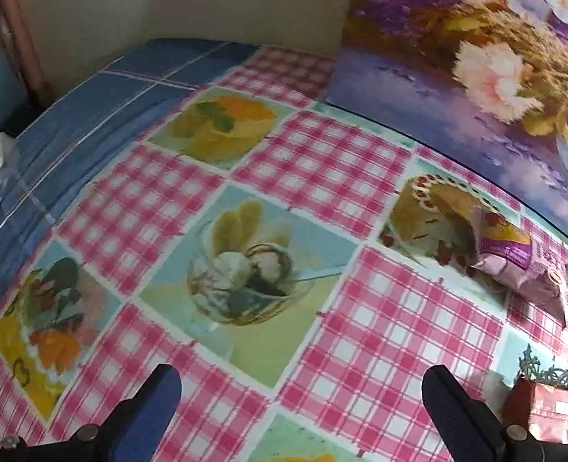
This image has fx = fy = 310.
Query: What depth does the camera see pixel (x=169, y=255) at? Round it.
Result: 22 centimeters
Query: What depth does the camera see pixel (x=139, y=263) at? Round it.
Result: 21 centimeters
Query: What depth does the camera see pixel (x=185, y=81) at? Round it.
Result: 37 centimeters
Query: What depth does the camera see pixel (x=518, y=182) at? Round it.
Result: 24 centimeters
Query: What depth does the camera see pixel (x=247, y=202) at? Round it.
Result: 24 centimeters
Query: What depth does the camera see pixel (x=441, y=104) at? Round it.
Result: 25 centimeters
